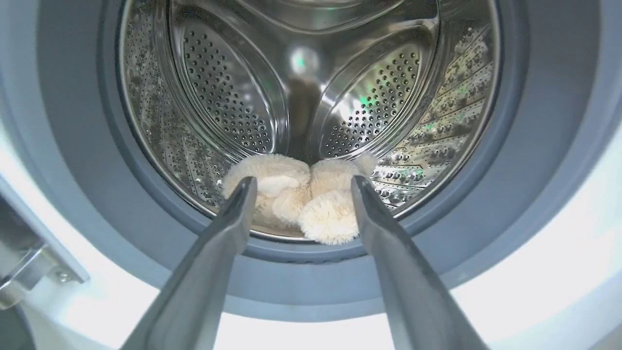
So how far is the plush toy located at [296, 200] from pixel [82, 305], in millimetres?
227 mm
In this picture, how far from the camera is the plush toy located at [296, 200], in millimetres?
313 mm
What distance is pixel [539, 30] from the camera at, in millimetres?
132 mm
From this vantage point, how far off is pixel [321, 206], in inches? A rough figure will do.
11 in
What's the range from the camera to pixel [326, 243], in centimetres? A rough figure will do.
28 cm
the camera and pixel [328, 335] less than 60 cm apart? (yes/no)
Yes
